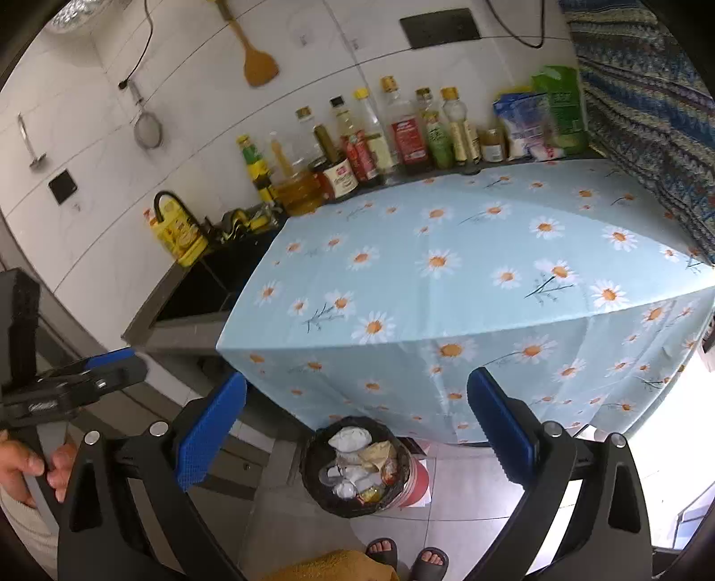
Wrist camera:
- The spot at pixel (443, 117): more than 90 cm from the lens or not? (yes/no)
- No
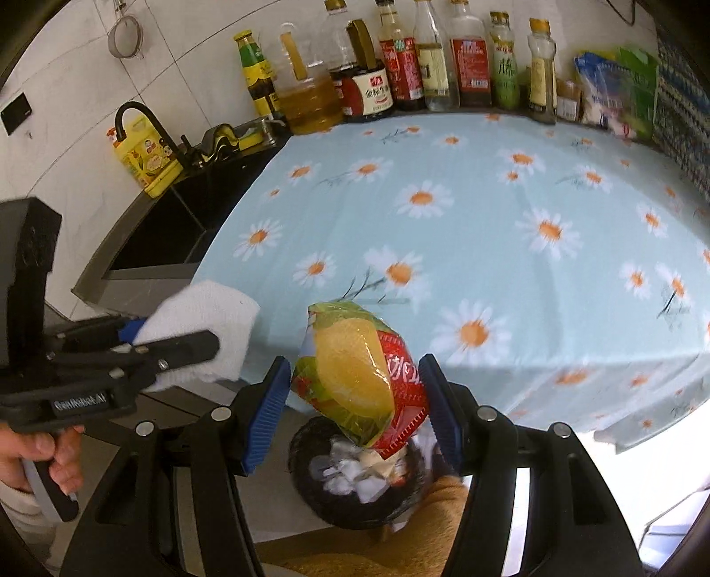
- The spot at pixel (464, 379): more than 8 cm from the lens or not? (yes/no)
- Yes
